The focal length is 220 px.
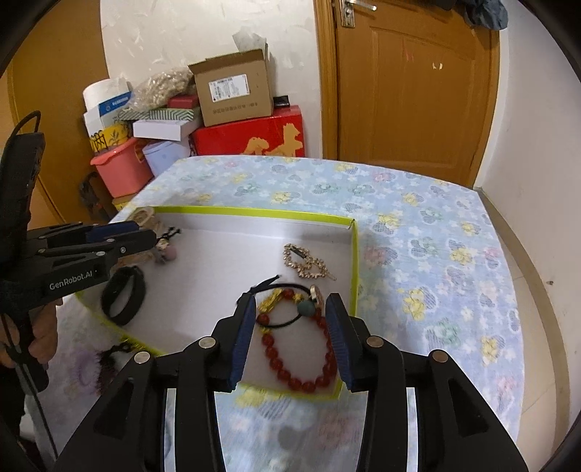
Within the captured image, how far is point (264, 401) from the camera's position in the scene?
125mm

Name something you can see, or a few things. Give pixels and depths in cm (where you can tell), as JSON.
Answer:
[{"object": "wide black band", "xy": [124, 294]}, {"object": "blue flowered cloth", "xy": [436, 236], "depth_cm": 21.1}, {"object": "red bead bracelet", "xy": [301, 358]}, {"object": "gold hair clip", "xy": [307, 263], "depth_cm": 19.6}]

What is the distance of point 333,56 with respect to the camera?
1.956ft

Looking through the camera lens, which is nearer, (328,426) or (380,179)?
(328,426)

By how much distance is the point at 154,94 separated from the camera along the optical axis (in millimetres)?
502

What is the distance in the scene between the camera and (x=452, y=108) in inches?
25.94

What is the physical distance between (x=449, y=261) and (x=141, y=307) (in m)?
0.315

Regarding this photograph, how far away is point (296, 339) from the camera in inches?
6.07

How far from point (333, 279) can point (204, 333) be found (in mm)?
118

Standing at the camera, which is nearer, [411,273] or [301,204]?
[411,273]

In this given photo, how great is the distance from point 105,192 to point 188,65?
0.597m

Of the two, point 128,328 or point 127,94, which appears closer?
point 128,328

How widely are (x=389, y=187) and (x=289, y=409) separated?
0.927ft

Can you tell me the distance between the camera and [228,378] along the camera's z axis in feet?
0.203

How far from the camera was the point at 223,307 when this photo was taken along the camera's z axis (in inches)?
6.98

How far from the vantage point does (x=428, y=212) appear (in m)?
0.240

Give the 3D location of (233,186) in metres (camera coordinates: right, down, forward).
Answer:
(-0.081, -0.083, 0.313)

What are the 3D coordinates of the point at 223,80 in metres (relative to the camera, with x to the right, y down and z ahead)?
(-0.213, -0.526, 0.559)
